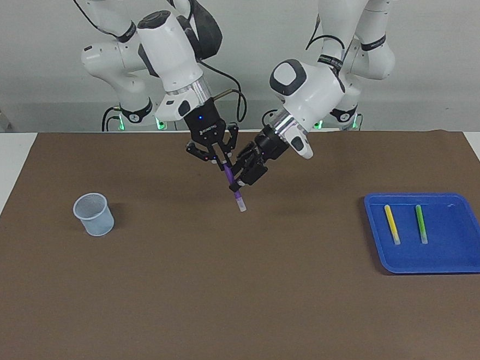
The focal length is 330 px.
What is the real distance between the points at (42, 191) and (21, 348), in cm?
47.9
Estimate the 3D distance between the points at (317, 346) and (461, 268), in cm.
46.5
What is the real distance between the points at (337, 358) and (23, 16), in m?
1.82
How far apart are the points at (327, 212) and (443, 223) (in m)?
0.35
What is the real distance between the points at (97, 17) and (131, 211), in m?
0.59
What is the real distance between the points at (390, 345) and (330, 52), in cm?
74.5
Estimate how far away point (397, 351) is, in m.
0.81
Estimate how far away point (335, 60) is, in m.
0.85
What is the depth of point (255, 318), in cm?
85.9
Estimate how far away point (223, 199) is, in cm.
107.1
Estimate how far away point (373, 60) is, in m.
1.10
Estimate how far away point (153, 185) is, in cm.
109.8
